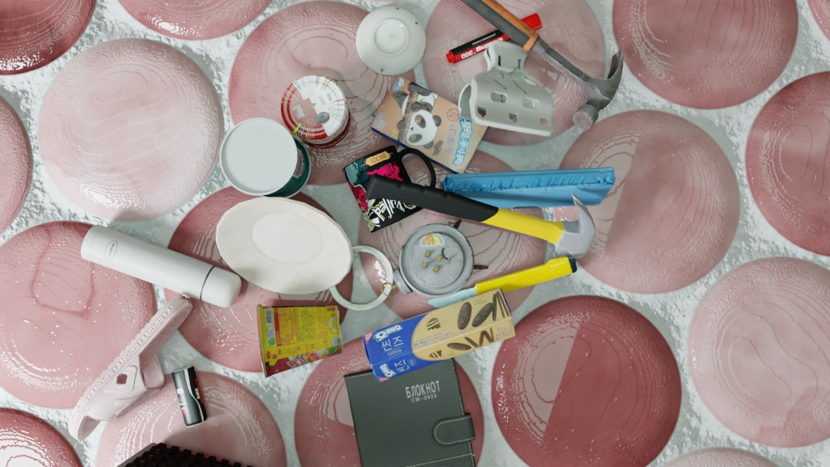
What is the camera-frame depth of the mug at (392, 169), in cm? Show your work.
Opposite edges: (355, 200), (433, 164)
Physical size across the view ≈ 11.9 cm
Size in the image = √((433 − 355)² + (200 − 164)²) = 86 px
Focal length ≈ 730 px
Depth = focal length × physical size ÷ size in the image = 730 × 11.9 ÷ 86 = 101.0 cm
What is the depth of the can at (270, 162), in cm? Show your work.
Opposite edges: (219, 157), (310, 157)
Physical size across the view ≈ 12.4 cm
Size in the image = 310 − 219 = 91 px
Depth = focal length × physical size ÷ size in the image = 730 × 12.4 ÷ 91 = 99.5 cm
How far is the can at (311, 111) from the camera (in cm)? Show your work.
Opposite edges: (315, 74), (315, 146)
Physical size across the view ≈ 10.0 cm
Size in the image = 146 − 74 = 72 px
Depth = focal length × physical size ÷ size in the image = 730 × 10.0 ÷ 72 = 101.4 cm
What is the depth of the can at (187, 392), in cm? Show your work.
Opposite edges: (182, 369), (197, 425)
Physical size across the view ≈ 8.2 cm
Size in the image = √((197 − 182)² + (425 − 369)²) = 58 px
Depth = focal length × physical size ÷ size in the image = 730 × 8.2 ÷ 58 = 103.2 cm
